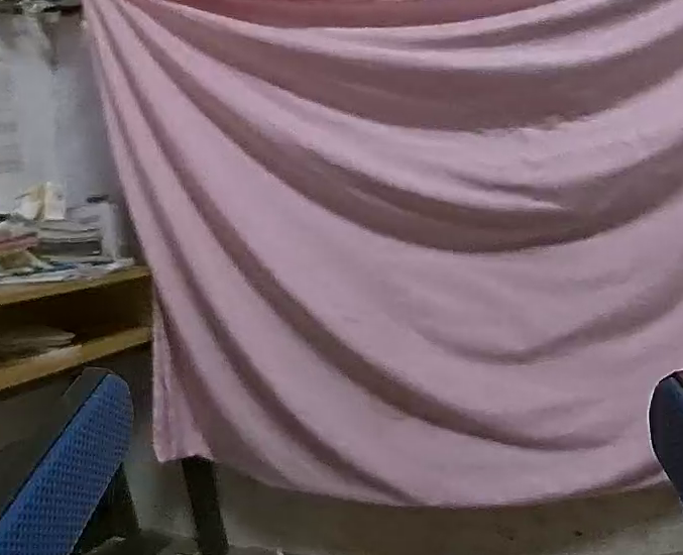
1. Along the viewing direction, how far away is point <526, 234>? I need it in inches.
around 40.2 inches
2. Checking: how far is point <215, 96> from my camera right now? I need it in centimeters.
around 116.4 centimeters
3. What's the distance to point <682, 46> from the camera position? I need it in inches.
around 34.6 inches
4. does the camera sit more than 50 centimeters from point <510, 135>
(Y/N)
Y
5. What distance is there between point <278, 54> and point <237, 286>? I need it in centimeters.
around 44.2 centimeters
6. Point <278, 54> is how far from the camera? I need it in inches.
around 43.8 inches
